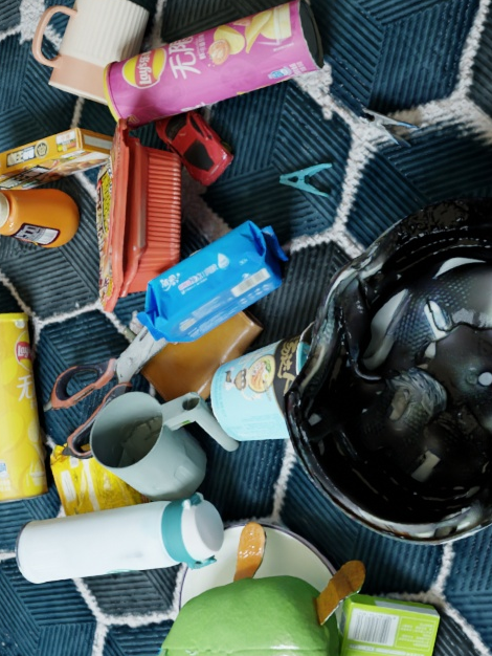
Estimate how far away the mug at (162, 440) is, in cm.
96.5
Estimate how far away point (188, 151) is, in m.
0.98
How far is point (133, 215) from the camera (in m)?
0.92
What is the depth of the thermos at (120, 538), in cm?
98.2
